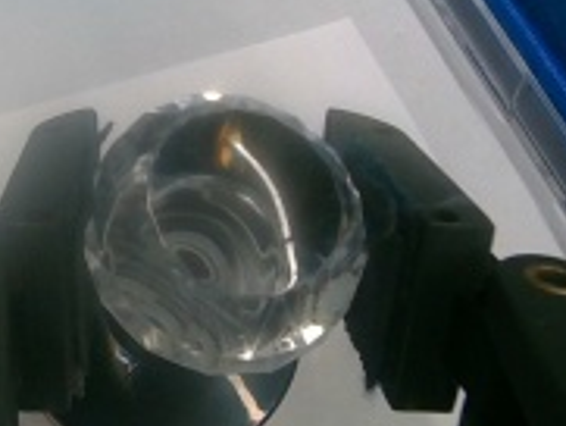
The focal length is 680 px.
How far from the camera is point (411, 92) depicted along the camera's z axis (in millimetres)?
180

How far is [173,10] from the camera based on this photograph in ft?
0.543

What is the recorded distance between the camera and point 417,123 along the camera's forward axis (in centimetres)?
17.6

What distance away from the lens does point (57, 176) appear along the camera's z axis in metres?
0.084

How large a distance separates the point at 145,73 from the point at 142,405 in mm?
83

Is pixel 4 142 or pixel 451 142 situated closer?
pixel 4 142

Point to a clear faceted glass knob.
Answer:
(229, 236)

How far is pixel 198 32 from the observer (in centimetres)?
16.5

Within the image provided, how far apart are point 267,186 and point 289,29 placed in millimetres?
95

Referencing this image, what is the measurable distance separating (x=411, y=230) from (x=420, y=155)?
1.7 cm

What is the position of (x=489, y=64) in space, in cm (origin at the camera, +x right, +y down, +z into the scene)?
(5.2, -3.9, 18.5)

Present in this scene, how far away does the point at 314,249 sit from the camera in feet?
0.289

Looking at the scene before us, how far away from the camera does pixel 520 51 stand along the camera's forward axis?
0.582ft

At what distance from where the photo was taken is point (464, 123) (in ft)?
0.593

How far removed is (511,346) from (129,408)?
0.181ft

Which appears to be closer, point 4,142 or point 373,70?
point 4,142

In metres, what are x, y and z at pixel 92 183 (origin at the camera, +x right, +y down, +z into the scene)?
(-0.025, -0.004, 0.088)

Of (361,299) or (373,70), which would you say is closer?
(361,299)
